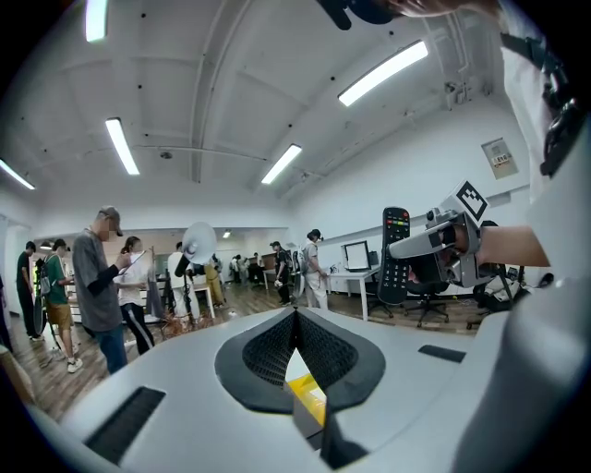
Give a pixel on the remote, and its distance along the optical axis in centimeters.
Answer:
[394, 281], 17.3 centimeters

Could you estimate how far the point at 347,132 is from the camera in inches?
89.31

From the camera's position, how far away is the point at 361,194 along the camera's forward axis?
9.067ft

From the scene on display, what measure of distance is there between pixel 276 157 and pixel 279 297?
12.252 ft

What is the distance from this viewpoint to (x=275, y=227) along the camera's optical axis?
4.177m

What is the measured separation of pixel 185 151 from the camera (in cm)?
220.6

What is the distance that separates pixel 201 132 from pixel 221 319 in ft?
11.938

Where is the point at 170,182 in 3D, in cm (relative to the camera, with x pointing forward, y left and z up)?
(264.7, 309.1, 139.3)

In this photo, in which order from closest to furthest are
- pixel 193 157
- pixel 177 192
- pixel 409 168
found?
pixel 409 168
pixel 193 157
pixel 177 192

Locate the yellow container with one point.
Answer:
[309,396]

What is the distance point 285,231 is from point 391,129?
4.018 metres

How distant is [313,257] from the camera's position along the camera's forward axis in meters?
2.439

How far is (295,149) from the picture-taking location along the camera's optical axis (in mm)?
2013

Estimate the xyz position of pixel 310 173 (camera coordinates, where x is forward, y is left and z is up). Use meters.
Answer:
(3.001, -0.356, 1.489)

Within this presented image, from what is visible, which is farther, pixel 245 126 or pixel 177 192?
pixel 177 192

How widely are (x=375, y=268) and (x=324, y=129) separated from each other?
270.7 cm

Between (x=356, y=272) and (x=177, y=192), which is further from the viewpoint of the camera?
(x=177, y=192)

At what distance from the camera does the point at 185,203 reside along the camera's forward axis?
283.3 cm

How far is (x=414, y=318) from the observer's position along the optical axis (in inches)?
59.71
